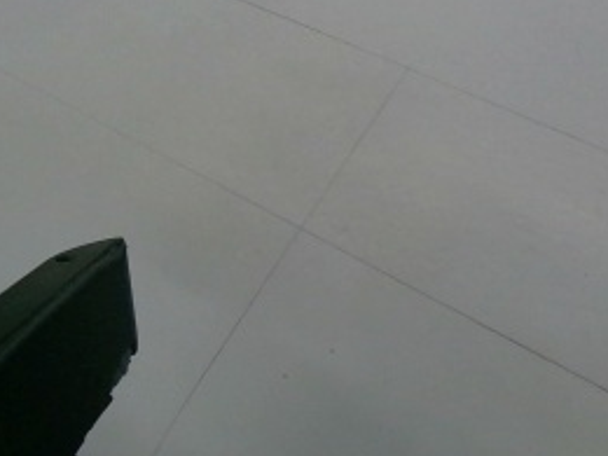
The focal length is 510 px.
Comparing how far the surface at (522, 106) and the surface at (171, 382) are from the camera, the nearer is the surface at (171, 382).
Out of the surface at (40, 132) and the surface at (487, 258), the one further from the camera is the surface at (40, 132).
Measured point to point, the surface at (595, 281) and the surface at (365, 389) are 10 centimeters apart.
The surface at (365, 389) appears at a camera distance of 18 centimeters.
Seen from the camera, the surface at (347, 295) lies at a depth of 19 centimeters.
